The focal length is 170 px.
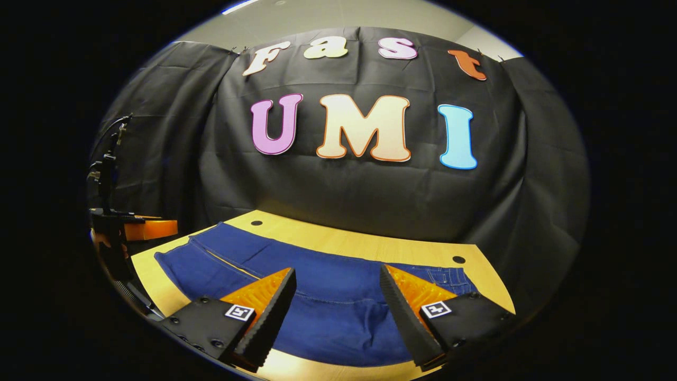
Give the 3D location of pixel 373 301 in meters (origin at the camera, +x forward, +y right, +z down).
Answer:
(0.296, 0.073, 0.263)

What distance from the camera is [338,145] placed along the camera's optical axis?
2.081ft

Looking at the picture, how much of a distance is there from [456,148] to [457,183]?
0.510ft

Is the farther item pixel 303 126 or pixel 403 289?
pixel 303 126

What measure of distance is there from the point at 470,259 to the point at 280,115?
1037mm

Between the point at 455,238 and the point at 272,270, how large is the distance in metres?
0.723

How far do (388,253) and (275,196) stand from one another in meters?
0.575

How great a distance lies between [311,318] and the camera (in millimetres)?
243

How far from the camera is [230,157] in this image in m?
0.779

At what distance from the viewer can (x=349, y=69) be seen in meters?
0.537

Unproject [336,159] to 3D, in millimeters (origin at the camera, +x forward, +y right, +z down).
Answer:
(655, -14, -157)

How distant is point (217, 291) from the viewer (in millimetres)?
252

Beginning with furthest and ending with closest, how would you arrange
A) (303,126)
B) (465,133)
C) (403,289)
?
(303,126), (465,133), (403,289)

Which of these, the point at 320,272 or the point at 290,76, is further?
the point at 290,76

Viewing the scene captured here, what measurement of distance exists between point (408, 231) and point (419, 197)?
172mm

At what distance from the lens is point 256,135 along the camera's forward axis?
2.310 ft

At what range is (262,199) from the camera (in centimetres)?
79.8

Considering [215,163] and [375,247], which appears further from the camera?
[215,163]

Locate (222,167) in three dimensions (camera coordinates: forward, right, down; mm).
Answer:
(800, -678, -179)

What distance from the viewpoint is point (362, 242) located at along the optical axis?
61.1 centimetres

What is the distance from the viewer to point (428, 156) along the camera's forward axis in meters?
0.558

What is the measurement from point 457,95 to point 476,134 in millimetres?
200

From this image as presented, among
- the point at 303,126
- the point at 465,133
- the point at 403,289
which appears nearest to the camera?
the point at 403,289
